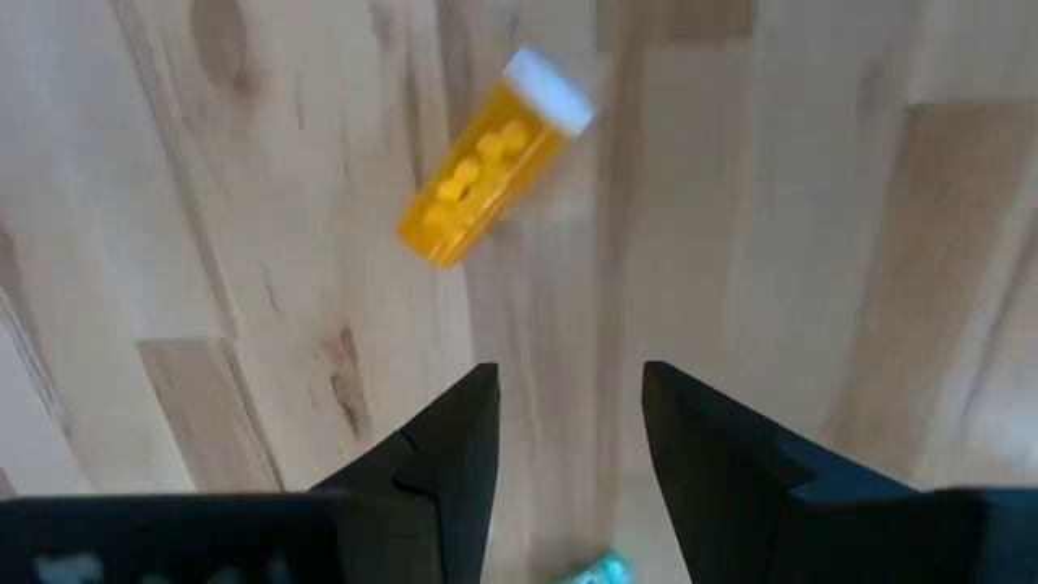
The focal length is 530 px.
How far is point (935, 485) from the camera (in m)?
0.21
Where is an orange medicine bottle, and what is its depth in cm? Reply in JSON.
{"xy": [539, 112], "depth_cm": 14.1}
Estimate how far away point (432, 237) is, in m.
0.16
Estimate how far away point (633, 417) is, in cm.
20.2
